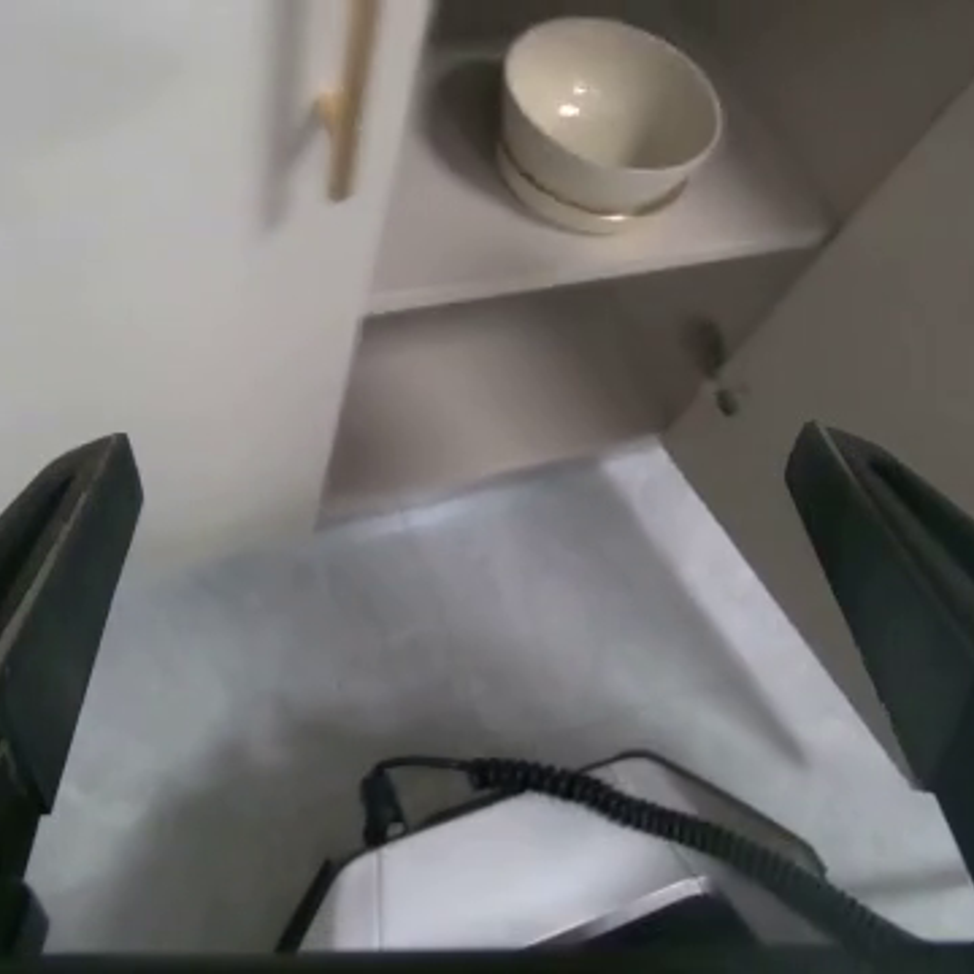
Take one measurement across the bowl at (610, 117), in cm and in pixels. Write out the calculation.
Actual span ≈ 15.2 cm
Opposite edges: (505, 113), (724, 122)
Span in the image = √((724 - 505)² + (122 - 113)²) = 219 px
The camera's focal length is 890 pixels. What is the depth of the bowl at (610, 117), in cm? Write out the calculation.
Depth = focal length × actual span / span in the image = 890 × 15.2 / 219 = 61.8 cm
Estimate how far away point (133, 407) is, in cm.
53.3
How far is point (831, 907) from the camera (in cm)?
59.5
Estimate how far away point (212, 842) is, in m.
0.770
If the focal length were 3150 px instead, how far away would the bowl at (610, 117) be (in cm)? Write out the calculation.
Depth = focal length × actual span / span in the image = 3150 × 15.2 / 219 = 218.6 cm
